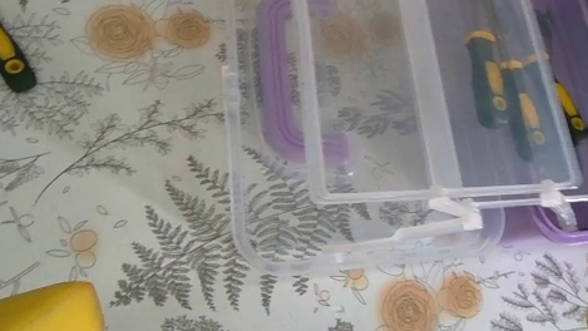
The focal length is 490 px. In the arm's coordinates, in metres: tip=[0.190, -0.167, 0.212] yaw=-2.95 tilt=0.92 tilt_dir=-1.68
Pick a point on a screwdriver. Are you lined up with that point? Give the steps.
Screwdriver: pixel (6, 54)
Spot straight below the gripper: (213, 325)
Gap right in the picture ≈ -0.127 m
Gap up in the picture ≈ 0.140 m
Picture right, in the arm's axes = (cos(yaw), sin(yaw)) = (cos(-2.95), sin(-2.95)) = (-0.982, -0.190)
Picture up, in the arm's axes = (-sin(yaw), cos(yaw)) = (0.190, -0.982)
Move = gap right × picture right + gap up × picture up = -0.127 × (-0.982, -0.190) + 0.140 × (0.190, -0.982) = (0.151, -0.113) m
Target = tip + move = (0.190, -0.167) + (0.151, -0.113) = (0.341, -0.280) m
Distance to move = √(0.151² + (-0.113)²) = 0.189 m
Lined up (within 0.02 m)? 0.189 ≥ 0.02, so no
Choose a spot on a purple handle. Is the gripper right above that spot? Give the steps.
Purple handle: pixel (273, 13)
Spot straight below the gripper: (213, 325)
Gap right in the picture ≈ 0.025 m
Gap up in the picture ≈ 0.206 m
Picture right, in the arm's axes = (cos(yaw), sin(yaw)) = (cos(-2.95), sin(-2.95)) = (-0.982, -0.190)
Picture up, in the arm's axes = (-sin(yaw), cos(yaw)) = (0.190, -0.982)
Move = gap right × picture right + gap up × picture up = 0.025 × (-0.982, -0.190) + 0.206 × (0.190, -0.982) = (0.015, -0.207) m
Target = tip + move = (0.190, -0.167) + (0.015, -0.207) = (0.205, -0.374) m
Distance to move = √(0.015² + (-0.207)²) = 0.208 m
Lined up (within 0.02 m)? 0.208 ≥ 0.02, so no
